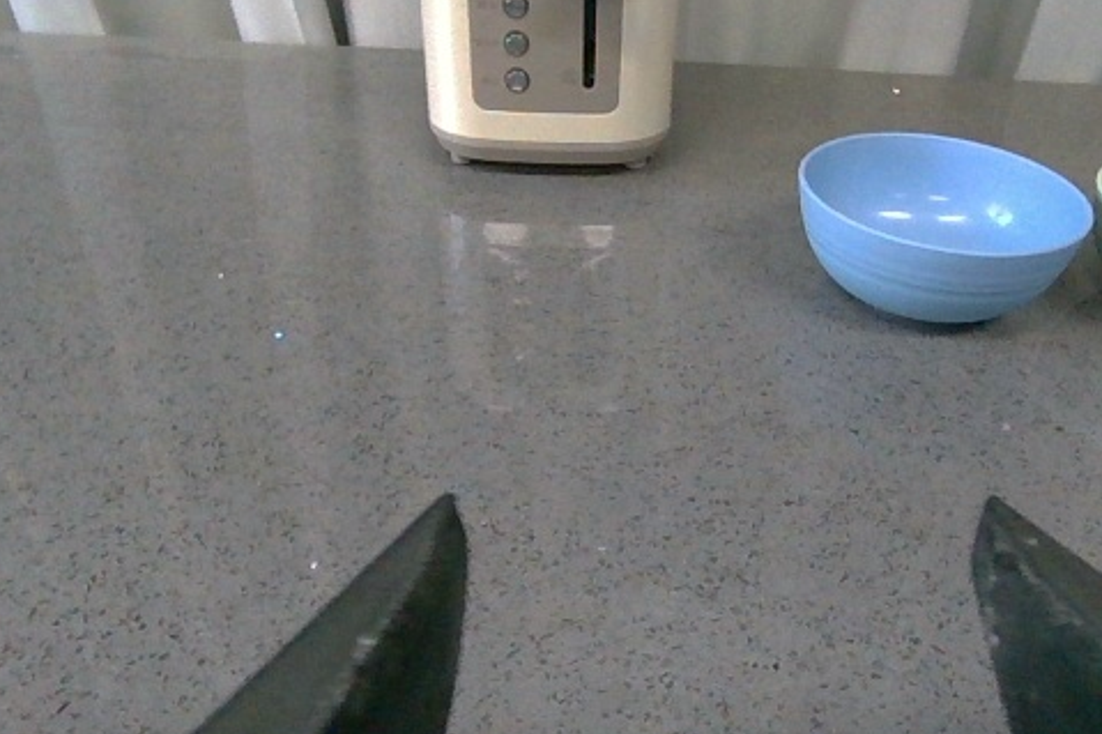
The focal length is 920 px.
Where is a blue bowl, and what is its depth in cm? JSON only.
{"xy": [939, 228], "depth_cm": 48.2}
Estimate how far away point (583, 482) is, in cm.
33.4
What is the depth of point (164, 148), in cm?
59.0
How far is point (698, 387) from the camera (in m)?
0.385
